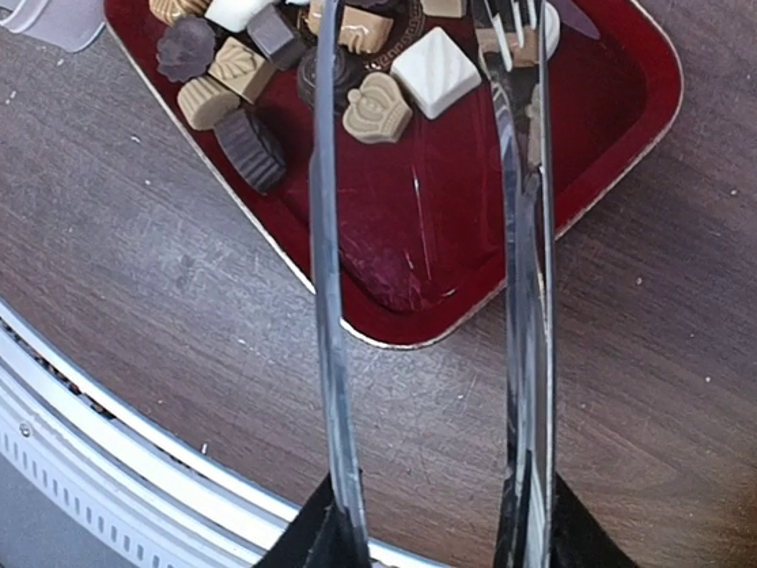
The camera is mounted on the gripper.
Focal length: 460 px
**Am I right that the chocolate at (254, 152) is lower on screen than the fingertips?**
nope

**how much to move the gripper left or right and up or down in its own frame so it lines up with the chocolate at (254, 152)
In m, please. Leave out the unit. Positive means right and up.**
-0.068, +0.052

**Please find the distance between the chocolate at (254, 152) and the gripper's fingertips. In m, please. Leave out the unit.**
0.129

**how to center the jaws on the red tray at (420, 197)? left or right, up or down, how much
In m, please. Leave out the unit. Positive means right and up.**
-0.008, +0.029

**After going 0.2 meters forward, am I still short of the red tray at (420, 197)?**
nope

